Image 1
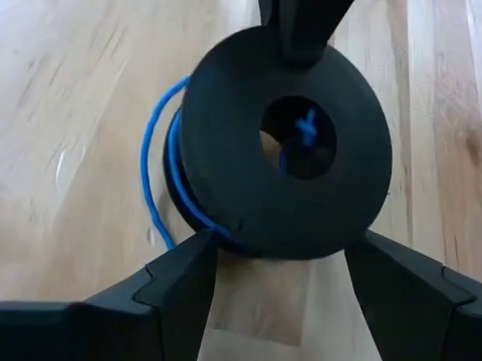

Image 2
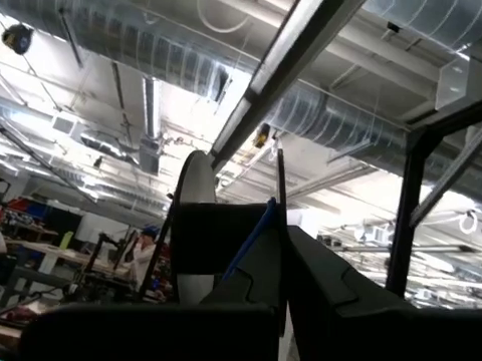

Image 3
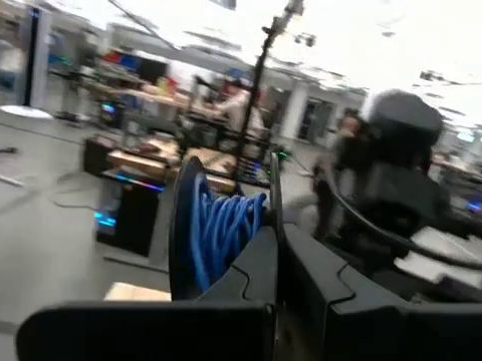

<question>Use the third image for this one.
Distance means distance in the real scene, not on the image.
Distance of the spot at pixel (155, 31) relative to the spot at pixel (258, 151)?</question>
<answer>about 383.5 cm</answer>
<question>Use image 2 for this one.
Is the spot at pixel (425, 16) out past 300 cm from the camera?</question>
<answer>no</answer>
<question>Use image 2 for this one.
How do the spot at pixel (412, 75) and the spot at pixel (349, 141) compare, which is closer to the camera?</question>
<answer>the spot at pixel (412, 75)</answer>
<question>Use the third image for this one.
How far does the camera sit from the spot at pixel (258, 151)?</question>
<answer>about 286.0 cm</answer>
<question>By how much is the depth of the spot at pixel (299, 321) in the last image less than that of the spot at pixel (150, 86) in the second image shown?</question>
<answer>305.7 cm</answer>
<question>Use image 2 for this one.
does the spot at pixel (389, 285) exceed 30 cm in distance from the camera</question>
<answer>yes</answer>
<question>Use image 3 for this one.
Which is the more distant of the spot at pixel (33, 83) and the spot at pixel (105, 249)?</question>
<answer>the spot at pixel (33, 83)</answer>
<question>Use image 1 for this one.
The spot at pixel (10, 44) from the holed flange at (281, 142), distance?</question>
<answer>about 11.2 cm</answer>
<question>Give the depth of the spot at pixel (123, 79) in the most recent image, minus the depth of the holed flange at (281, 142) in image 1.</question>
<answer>544.6 cm</answer>
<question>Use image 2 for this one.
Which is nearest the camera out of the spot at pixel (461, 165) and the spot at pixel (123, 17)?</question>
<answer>the spot at pixel (461, 165)</answer>
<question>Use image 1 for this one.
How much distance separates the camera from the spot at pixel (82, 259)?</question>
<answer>about 10.3 cm</answer>
